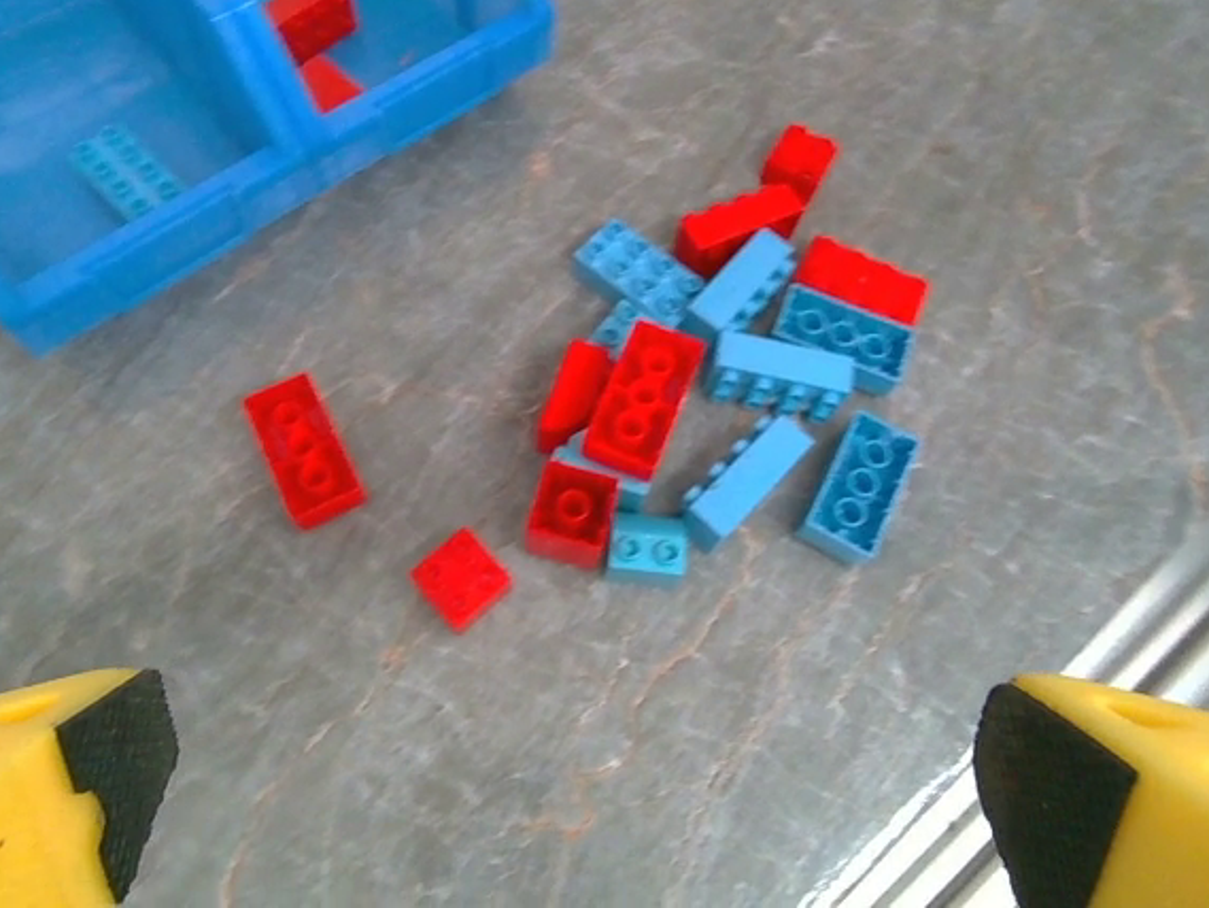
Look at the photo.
To reach the light blue brick @ 846,524, which vertical direction in the picture must the blue bin @ 69,13 travel?
(1) up
(2) down
Answer: 2
Would the light blue brick @ 846,524 be narrow enough to fit between fingers spread 7 centimeters apart?
(1) No
(2) Yes
Answer: 2
Moving the blue bin @ 69,13 toward the light blue brick @ 846,524: is that a move to the left or to the right in this view?
(1) right
(2) left
Answer: 1
